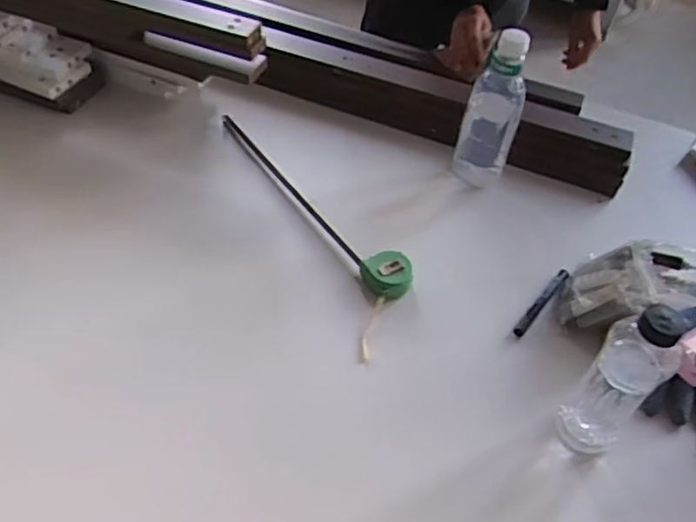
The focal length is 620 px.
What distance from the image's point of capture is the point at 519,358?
0.798 metres

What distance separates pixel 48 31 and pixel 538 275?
930mm

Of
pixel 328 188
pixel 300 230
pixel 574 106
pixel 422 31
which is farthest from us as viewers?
pixel 422 31

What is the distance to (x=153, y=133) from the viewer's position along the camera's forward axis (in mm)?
1077

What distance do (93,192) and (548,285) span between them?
28.52 inches

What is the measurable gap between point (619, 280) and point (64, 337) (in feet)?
2.454

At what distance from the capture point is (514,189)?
1.170 m

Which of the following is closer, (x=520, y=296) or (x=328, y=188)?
(x=520, y=296)

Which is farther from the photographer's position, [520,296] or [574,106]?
[574,106]

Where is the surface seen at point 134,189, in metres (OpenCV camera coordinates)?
(-0.350, -0.117, 1.017)

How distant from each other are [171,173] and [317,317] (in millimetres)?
379

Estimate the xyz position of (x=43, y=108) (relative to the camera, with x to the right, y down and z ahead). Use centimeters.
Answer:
(-53.0, -26.5, 108.0)

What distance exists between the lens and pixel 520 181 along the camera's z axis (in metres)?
1.168

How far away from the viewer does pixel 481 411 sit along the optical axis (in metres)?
0.717

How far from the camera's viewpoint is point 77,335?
0.861m

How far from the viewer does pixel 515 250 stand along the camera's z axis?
0.883m

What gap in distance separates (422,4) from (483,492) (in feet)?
3.661

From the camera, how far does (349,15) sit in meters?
1.620

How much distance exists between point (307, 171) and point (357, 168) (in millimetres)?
85

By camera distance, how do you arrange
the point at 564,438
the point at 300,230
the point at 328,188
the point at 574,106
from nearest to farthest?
the point at 564,438 → the point at 300,230 → the point at 328,188 → the point at 574,106

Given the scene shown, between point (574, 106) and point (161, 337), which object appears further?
point (574, 106)

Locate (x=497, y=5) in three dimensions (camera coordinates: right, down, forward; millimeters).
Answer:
(330, -565, 1374)

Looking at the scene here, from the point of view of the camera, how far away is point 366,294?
33.51 inches
